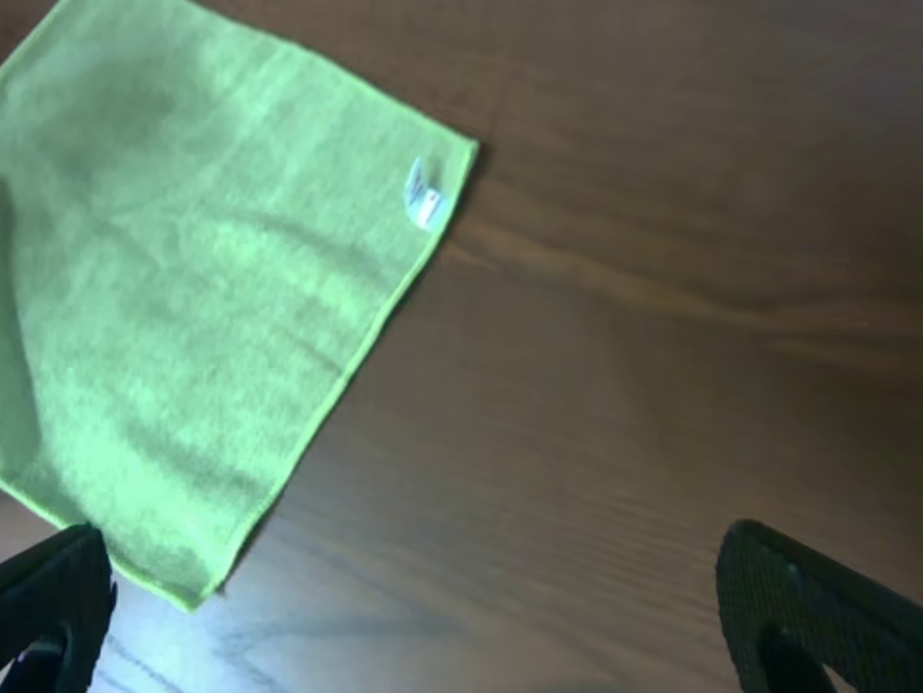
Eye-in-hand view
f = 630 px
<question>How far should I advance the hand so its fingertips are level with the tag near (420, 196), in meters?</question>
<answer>0.283</answer>
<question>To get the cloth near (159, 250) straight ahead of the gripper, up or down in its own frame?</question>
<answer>down</answer>
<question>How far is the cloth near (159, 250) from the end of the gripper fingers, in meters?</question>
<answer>0.313</answer>
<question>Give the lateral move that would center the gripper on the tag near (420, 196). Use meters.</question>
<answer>right by 0.007</answer>
